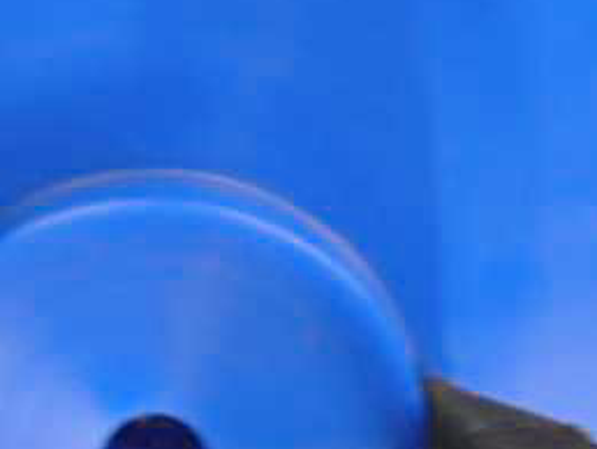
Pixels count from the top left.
(1) Say the depth of the spot at (306, 366). (Unit: m) Roughly is fine. Number only.
Solution: 0.16
(2) How distant is the spot at (380, 422) from the spot at (306, 366), in m? Roughly is fine. Number only.
Solution: 0.01
(3) How far away does the spot at (350, 336) sit from the point where this was shot, in m? Roughly is fine. Number only.
Solution: 0.16
